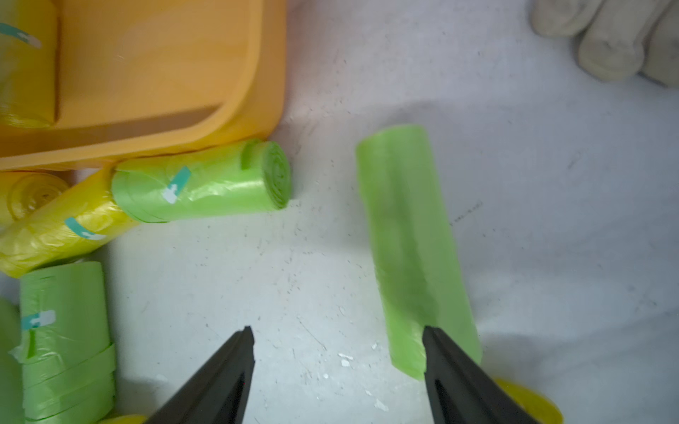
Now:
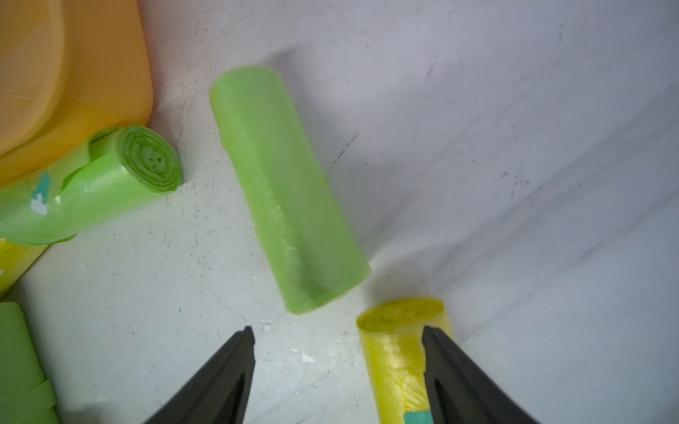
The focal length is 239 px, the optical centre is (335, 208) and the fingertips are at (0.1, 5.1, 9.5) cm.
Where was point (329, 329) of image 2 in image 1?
[409, 384]
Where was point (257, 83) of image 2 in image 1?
[411, 144]
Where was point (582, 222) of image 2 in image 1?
out of view
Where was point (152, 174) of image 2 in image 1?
[276, 190]
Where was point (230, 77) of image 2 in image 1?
[388, 133]
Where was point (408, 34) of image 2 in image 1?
[555, 122]
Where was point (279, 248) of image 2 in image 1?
[401, 302]
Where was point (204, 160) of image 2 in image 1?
[315, 184]
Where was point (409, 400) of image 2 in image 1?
out of view
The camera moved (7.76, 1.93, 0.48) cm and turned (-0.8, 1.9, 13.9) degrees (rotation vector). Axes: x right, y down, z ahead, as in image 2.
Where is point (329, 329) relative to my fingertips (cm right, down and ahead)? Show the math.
Same point in image 1: (409, 384)
Lens distortion: small
Corrected for the turn = (409, 384) rotated by (0.8, -1.9, -13.9) degrees = (438, 355)
Disparity in x = 438 − 329 = 109 px
Pixels from centre = 438 − 335 = 103 px
Depth = (focal length × move right − pixels from centre × move ahead) ÷ disparity = (239 × 7.76 − 103 × 0.48) ÷ 109 = (1854.64 − 49.44) ÷ 109 = 1805.2 ÷ 109 = 16.6 cm
Right of the camera ≈ -0.4 cm
Down from the camera ≈ 7.9 cm
From the fingertips = (right, down, depth) − fingertips = (-0.4, 7.9, 16.6) − (0.1, 5.1, 9.5) = (-0.5, 2.8, 7.1) cm
Would closing now pinch that exact spot? no
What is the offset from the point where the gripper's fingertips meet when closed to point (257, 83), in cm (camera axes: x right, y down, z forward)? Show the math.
Same point in image 1: (411, 144)
Lens distortion: small
Corrected for the turn = (411, 144) rotated by (0.8, -1.9, -13.9) degrees = (385, 126)
Disparity in x = 385 − 257 = 128 px
Pixels from centre = 385 − 335 = 50 px
Depth = (focal length × move right − pixels from centre × move ahead) ÷ disparity = (239 × 7.76 − 50 × 0.48) ÷ 128 = (1854.64 − 24) ÷ 128 = 1830.64 ÷ 128 = 14.3 cm
Right of the camera ≈ -4.6 cm
Down from the camera ≈ -6.9 cm
From the fingertips = (right, down, depth) − fingertips = (-4.6, -6.9, 14.3) − (0.1, 5.1, 9.5) = (-4.7, -12.0, 4.8) cm
Would closing now pinch that exact spot? no
